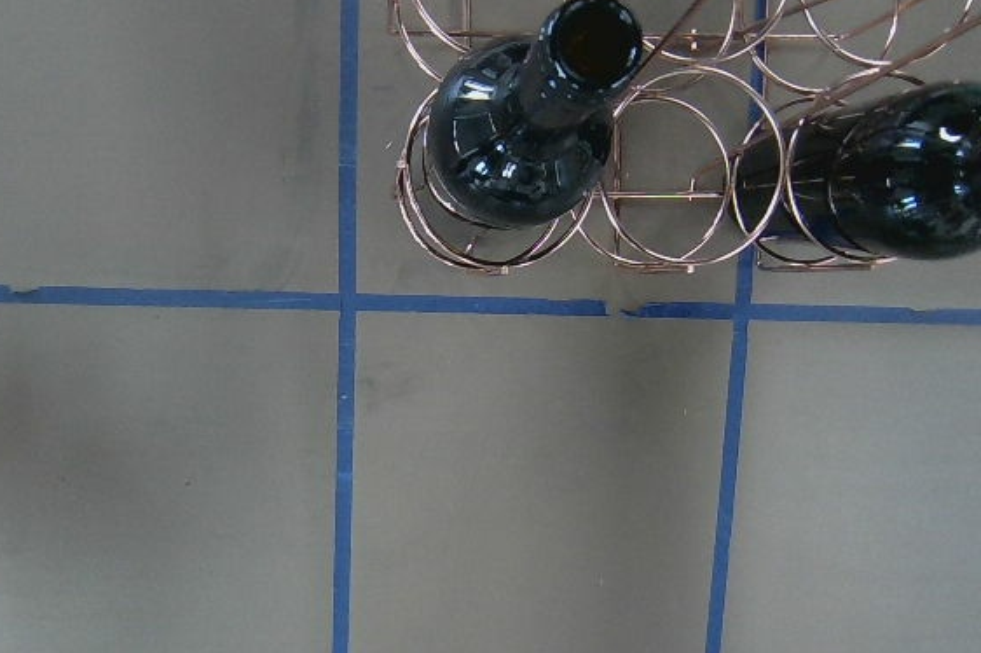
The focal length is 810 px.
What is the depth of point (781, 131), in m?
0.360
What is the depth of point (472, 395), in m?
0.481
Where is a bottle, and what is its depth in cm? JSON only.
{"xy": [521, 117], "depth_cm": 26.5}
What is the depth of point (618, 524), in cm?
49.9
